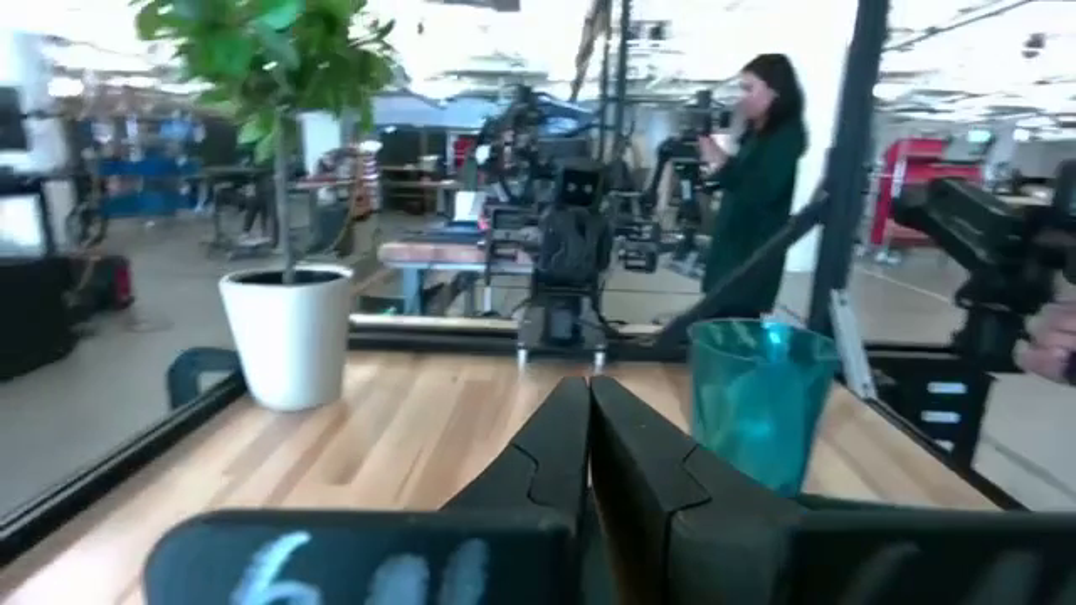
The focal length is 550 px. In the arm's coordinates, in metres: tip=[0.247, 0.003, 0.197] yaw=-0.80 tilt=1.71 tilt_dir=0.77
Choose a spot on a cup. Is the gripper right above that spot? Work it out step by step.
Cup: pixel (764, 362)
Where the gripper would land: below the image
Offset right in the image ~ 0.117 m
Offset up in the image ~ 0.194 m
Image right, in the arm's axes = (cos(yaw), sin(yaw)) = (cos(-0.80), sin(-0.80)) = (0.697, -0.717)
Image up, in the arm's axes = (-sin(yaw), cos(yaw)) = (0.717, 0.697)
Move = offset right * image right + offset up * image up = 0.117 * (0.697, -0.717) + 0.194 * (0.717, 0.697) = (0.221, 0.051) m
New position = tip + move = (0.247, 0.003) + (0.221, 0.051) = (0.468, 0.054) m
Distance to move = sqrt(0.221**2 + 0.051**2) = 0.227 m
Lined up (within 0.02 m)? 0.227 >= 0.02, so no
